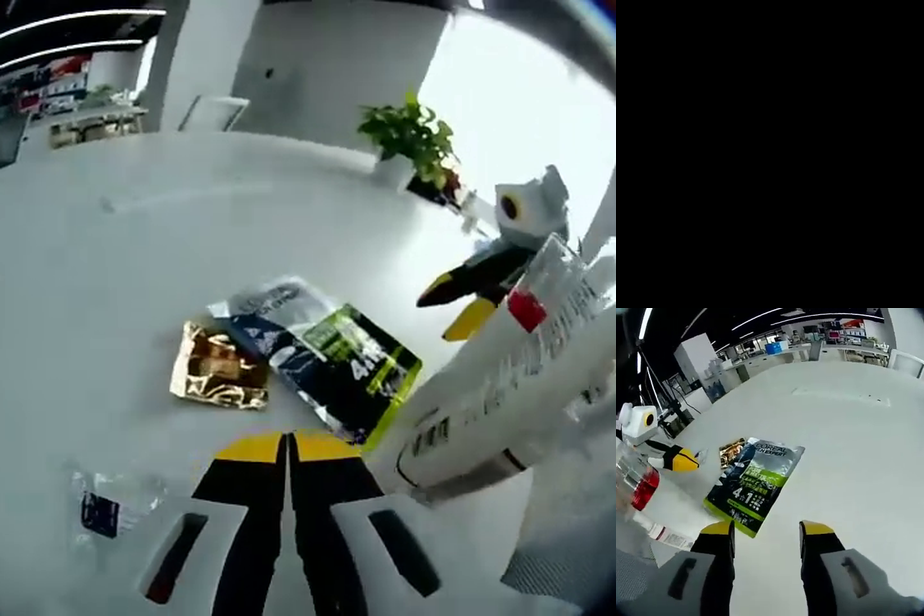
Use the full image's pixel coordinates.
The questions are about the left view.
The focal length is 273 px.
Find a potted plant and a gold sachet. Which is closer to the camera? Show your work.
Potted plant: at (413, 131), depth ≈ 64.7 cm
Gold sachet: at (220, 364), depth ≈ 17.7 cm
Comparison: 17.7 < 64.7
Answer: gold sachet
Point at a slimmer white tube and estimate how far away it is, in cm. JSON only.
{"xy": [484, 469], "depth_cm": 9.0}
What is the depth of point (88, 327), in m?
0.168
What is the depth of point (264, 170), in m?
0.534
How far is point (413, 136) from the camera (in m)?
0.649
